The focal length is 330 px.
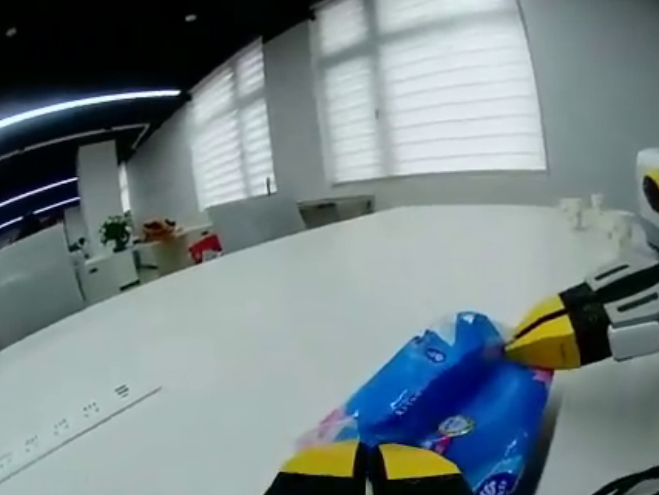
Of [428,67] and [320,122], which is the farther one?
[320,122]

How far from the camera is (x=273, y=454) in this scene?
171 mm

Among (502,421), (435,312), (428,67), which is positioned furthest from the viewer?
(428,67)

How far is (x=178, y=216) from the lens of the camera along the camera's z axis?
15.122 ft

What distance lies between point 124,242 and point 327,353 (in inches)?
122.33

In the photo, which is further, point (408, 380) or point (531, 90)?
point (531, 90)

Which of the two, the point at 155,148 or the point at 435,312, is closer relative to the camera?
the point at 435,312

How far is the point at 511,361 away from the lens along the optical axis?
6.31 inches

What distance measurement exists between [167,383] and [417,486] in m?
0.286

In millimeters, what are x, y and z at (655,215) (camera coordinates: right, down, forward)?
(183, -28, 118)

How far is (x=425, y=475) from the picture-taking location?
70 millimetres

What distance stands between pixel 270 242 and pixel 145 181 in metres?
5.558

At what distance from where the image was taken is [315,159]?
266.2 centimetres

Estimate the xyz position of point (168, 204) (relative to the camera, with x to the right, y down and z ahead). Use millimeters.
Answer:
(-2570, -746, 4774)

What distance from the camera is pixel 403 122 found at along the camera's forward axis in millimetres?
2115

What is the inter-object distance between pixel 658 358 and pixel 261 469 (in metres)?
0.317

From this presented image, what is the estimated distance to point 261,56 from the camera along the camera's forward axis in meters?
2.860

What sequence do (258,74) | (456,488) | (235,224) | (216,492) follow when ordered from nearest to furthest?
(456,488)
(216,492)
(235,224)
(258,74)

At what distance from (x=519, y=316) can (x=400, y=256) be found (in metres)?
0.335

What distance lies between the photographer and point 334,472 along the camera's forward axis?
0.260ft

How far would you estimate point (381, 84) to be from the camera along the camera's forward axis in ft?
7.041

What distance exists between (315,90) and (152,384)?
2.655 meters

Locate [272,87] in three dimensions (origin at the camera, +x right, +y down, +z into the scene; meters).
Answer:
(-0.579, -1.521, 2.818)
